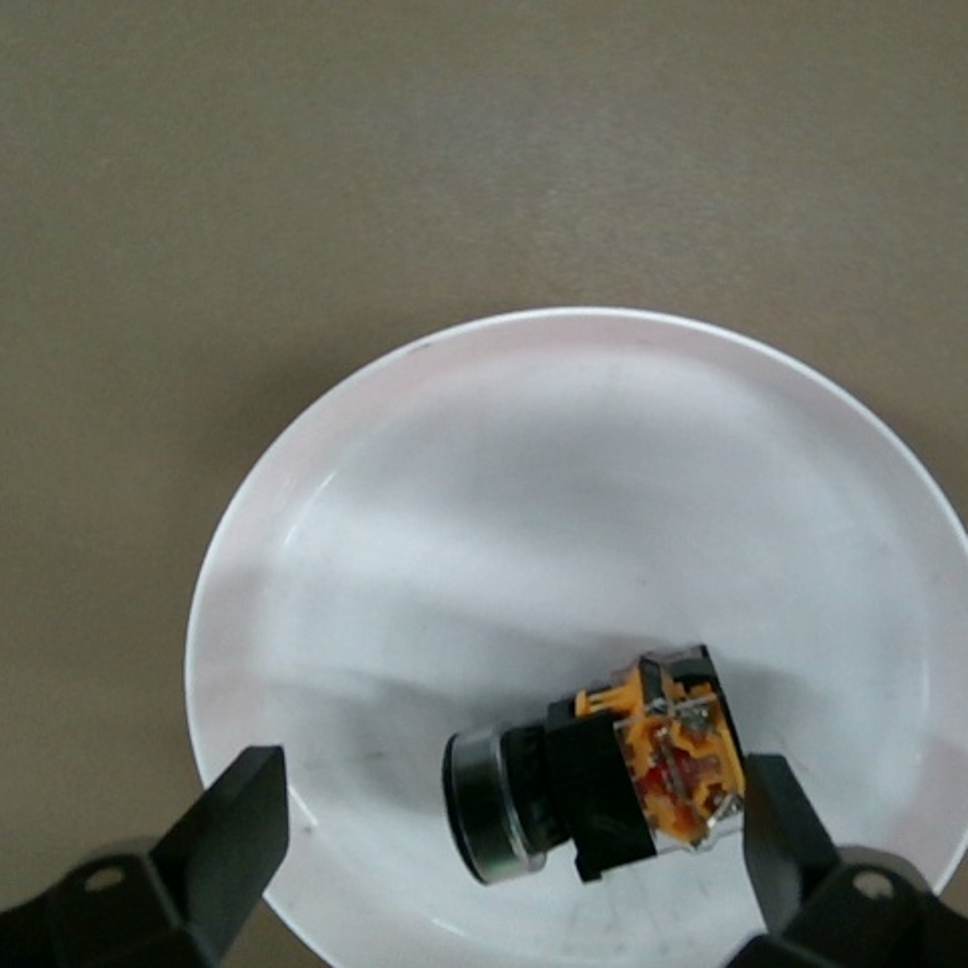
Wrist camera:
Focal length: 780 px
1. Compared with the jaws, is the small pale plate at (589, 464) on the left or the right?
right
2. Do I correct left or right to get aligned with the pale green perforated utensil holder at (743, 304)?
no pale green perforated utensil holder in view
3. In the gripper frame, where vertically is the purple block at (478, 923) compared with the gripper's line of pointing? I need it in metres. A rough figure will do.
not in this picture
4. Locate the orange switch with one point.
(599, 791)
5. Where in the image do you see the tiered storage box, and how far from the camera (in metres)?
can't see any tiered storage box
